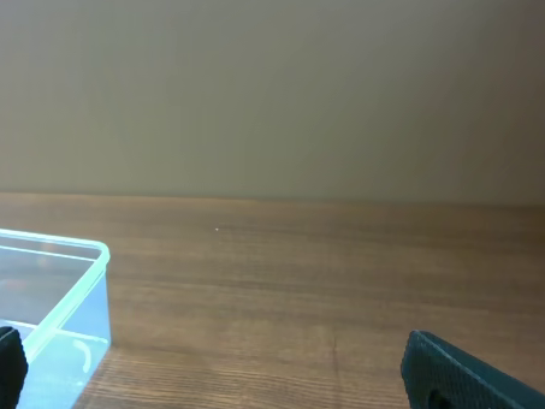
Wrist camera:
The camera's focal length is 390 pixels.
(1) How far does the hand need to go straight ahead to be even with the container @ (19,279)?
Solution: about 22.1 cm
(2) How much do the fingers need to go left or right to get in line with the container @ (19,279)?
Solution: left: 18.0 cm
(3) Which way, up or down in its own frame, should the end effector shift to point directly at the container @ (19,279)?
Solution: down
